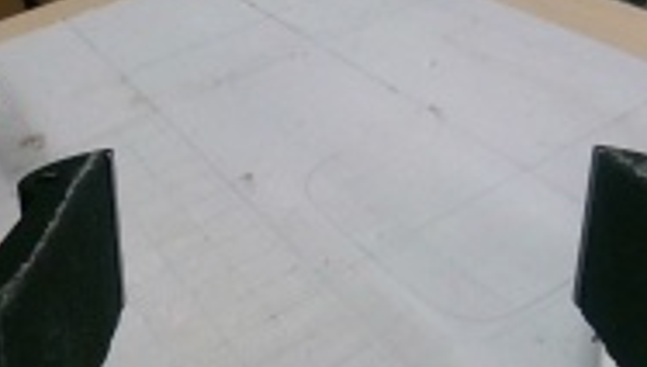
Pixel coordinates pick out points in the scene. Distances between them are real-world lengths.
Question: So how far is the spot at pixel <140, 309> from the spot at pixel <219, 188>?
Answer: Approx. 3.6 inches

Question: Tell me the distance from the viewpoint to the spot at pixel <406, 268>.
Answer: Approx. 13.7 inches

Question: The spot at pixel <416, 39> is how far from the spot at pixel <406, 268>?
Answer: Approx. 8.8 inches

Question: closest to cam between the spot at pixel <36, 157> and the spot at pixel <140, 309>?
Answer: The spot at pixel <140, 309>

Question: Tell me how far into the scene the spot at pixel <416, 39> sits, measured from the camera.
Answer: Approx. 20.5 inches

Question: I'm trying to figure out if the spot at pixel <461, 341> or the spot at pixel <81, 1> is closer to the camera. Which?
Answer: The spot at pixel <461, 341>

Question: How far does the spot at pixel <219, 188> lie from the point of view of this shot?
Answer: Approx. 16.2 inches

